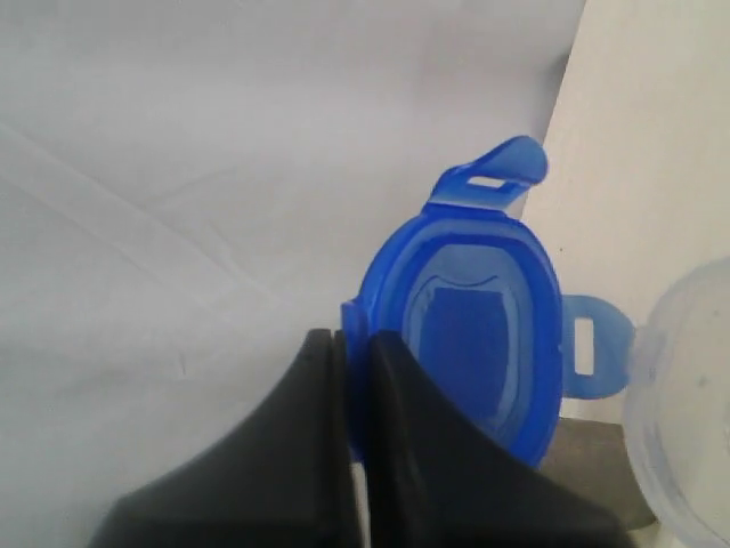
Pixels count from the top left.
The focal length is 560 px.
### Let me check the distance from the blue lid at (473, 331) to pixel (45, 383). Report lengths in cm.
37.4 cm.

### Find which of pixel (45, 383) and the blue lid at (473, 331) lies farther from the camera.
Pixel (45, 383).

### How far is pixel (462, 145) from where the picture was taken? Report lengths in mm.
464 mm.

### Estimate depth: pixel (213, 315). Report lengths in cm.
43.9 cm.

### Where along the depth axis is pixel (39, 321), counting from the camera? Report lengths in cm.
40.4 cm.

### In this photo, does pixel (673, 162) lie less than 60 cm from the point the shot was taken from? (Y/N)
Y.

